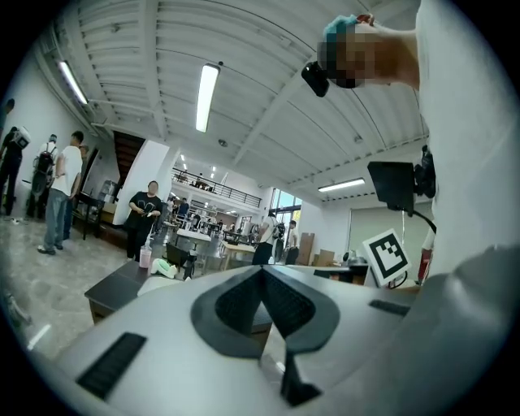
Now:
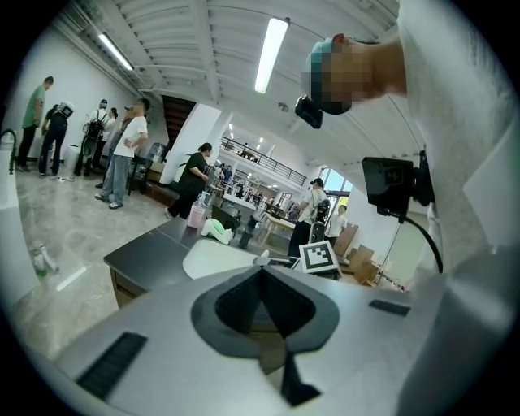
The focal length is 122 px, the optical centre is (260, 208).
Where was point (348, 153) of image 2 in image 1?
[288, 174]
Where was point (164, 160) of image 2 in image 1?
[116, 199]
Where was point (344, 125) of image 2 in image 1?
[281, 152]
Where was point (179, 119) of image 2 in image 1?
[130, 155]
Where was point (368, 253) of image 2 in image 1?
[330, 256]
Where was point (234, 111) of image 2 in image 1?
[181, 147]
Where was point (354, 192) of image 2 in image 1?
[304, 205]
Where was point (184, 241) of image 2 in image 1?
[138, 280]
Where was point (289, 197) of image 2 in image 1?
[249, 219]
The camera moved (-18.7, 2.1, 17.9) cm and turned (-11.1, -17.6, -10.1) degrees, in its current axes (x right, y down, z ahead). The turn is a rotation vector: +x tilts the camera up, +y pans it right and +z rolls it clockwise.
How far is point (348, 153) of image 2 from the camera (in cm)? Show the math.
Match in image 1: (288, 174)
Lens distortion: too large to triangulate
Estimated depth ≈ 237.4 cm
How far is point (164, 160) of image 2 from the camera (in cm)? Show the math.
Match in image 1: (116, 199)
Lens distortion: too large to triangulate
Estimated depth ≈ 291.6 cm
